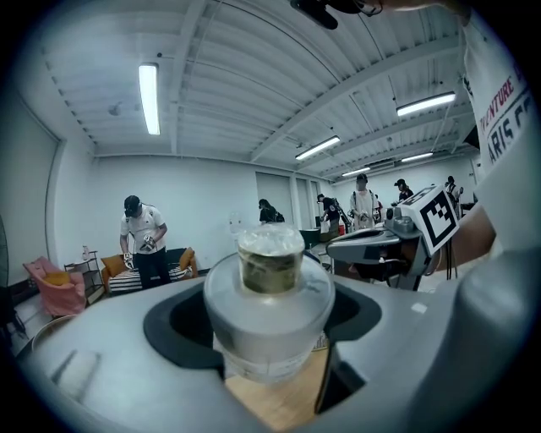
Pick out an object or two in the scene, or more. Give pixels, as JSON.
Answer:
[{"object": "small container", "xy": [270, 254]}]

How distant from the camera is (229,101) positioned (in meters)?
1.564

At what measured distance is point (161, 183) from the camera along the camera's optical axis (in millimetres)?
2277

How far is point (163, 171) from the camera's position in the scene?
231.1cm

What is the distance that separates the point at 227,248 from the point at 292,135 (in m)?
3.186

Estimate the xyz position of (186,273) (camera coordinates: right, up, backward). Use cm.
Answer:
(-141.4, -102.3, -185.6)

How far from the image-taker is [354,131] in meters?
2.475

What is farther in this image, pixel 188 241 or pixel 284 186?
pixel 284 186

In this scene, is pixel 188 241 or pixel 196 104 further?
pixel 188 241

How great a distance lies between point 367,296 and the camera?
62 millimetres

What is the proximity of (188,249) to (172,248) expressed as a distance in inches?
21.20

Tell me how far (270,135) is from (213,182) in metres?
1.781

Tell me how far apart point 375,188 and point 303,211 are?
12.182 feet

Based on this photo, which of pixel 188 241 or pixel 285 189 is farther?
pixel 285 189

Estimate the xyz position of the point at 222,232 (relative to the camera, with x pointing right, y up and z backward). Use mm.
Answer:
(-1145, -468, -3057)

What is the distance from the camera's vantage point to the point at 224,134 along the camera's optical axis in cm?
236.9

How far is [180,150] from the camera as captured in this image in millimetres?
2397

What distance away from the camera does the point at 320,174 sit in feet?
18.338
